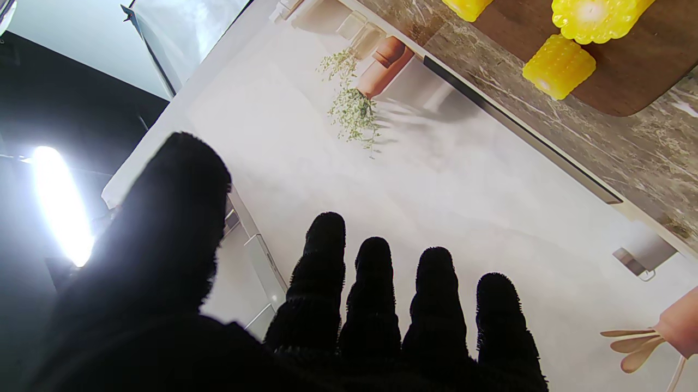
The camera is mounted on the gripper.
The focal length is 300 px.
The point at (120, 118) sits 2678 millimetres from the camera.
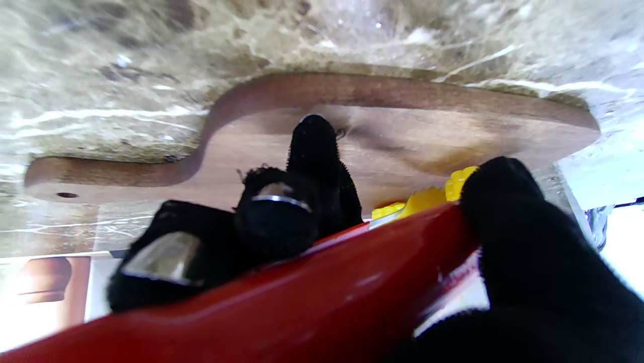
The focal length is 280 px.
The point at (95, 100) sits 106 millimetres from the camera.
